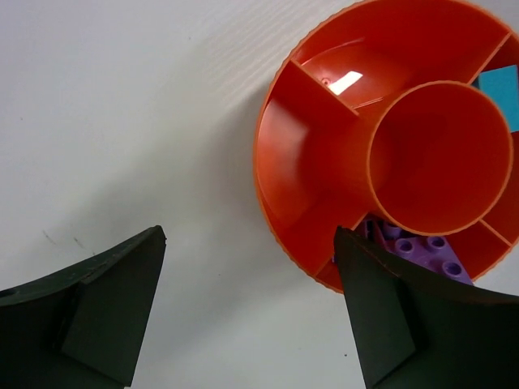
Test item: indicate whether the orange tray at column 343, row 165 is located left or right of the gripper. Reply in plain English. Answer: Right, I think.
Project the fingertip-to-orange tray vector onto the approach axis: how long is it? Reply in plain English. Answer: That'd be 3.2 cm.
